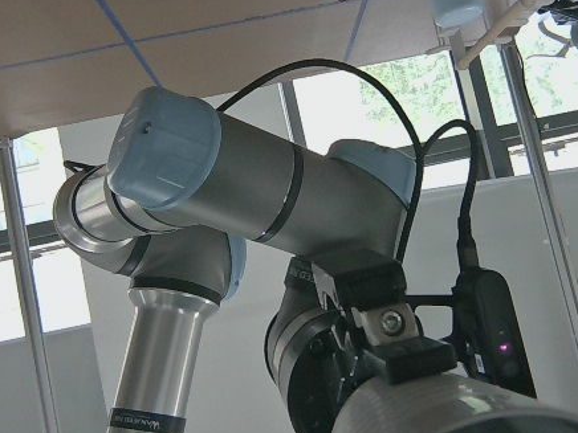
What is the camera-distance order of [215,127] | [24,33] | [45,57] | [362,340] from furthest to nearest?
[45,57]
[24,33]
[215,127]
[362,340]

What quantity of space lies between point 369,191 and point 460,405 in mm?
248

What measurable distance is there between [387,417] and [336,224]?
0.229 m

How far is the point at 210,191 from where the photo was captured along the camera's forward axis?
396mm

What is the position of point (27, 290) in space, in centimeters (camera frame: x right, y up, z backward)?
(-54.6, -15.4, -129.9)

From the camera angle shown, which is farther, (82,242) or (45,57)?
(45,57)

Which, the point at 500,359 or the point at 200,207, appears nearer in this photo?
the point at 500,359

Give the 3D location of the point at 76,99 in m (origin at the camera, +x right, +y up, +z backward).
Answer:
(-0.422, 0.232, -1.219)

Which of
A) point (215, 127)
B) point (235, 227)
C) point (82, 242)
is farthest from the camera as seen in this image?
point (82, 242)

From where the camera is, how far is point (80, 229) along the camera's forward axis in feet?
1.876

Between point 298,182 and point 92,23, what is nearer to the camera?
point 298,182

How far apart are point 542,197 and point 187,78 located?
817mm

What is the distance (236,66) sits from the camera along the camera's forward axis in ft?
3.997

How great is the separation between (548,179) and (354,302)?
47.19 inches

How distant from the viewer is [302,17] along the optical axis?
1036 mm

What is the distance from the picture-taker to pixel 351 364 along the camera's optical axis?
12.60 inches

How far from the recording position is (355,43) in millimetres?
1230

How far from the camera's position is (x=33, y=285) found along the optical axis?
4.307 ft

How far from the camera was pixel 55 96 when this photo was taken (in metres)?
1.167

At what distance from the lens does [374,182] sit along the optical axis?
0.452 metres

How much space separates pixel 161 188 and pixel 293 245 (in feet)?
0.338

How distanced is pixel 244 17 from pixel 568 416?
0.886 metres

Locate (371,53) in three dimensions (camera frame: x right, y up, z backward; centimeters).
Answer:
(18.0, 35.4, -132.4)
